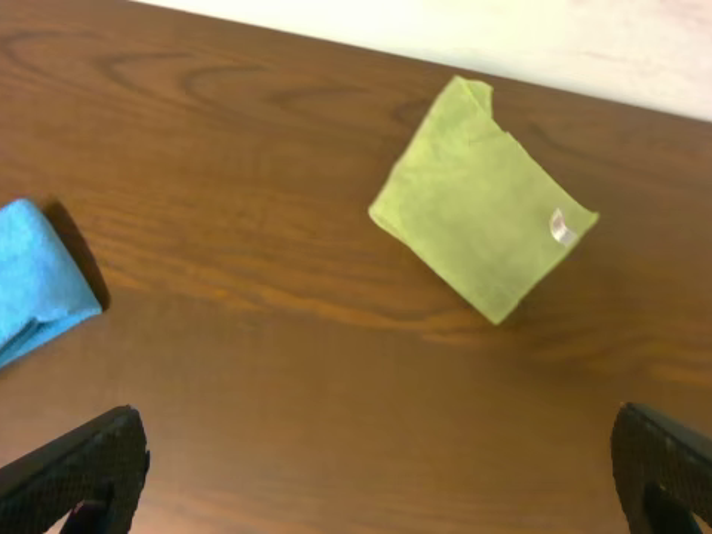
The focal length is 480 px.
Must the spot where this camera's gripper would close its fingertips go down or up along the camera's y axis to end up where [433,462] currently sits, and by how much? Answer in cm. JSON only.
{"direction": "down", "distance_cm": 13.3}

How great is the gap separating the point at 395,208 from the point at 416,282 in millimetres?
76

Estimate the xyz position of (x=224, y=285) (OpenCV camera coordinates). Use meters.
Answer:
(-0.122, 0.017, 0.452)

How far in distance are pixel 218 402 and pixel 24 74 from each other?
1.353ft

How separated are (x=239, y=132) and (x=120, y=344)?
0.245 metres

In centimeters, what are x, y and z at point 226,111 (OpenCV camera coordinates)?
(-14.1, -16.9, 52.6)

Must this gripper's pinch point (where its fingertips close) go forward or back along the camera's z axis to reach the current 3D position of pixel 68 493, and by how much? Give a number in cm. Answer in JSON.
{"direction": "back", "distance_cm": 1.7}

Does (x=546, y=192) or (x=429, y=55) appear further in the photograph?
(x=429, y=55)

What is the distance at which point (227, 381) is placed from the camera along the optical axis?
41.9 cm

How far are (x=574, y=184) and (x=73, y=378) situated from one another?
1.756 ft

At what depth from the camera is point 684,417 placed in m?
0.446

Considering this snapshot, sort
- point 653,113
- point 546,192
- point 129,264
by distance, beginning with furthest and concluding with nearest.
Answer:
point 653,113 → point 546,192 → point 129,264

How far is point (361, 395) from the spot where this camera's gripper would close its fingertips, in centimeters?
34.1

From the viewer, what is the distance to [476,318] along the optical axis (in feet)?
1.523

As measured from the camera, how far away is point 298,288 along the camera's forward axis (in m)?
0.458

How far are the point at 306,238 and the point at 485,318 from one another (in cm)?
19.2

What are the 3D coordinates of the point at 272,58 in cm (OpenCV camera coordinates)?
(-9.8, -24.4, 56.3)

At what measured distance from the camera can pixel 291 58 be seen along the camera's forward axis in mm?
565

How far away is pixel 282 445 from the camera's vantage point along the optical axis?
404 mm

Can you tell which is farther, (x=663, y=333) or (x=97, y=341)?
(x=663, y=333)

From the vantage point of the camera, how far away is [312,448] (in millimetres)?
405

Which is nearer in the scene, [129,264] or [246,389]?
[246,389]

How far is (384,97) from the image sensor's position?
558 mm

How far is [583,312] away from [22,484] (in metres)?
0.494

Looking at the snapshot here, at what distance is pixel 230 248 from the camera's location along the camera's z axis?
467 millimetres

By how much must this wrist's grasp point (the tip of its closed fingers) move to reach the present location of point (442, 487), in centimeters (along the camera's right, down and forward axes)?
(7.1, 15.2, 30.9)

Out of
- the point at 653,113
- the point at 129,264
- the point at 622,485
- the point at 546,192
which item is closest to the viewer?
the point at 622,485
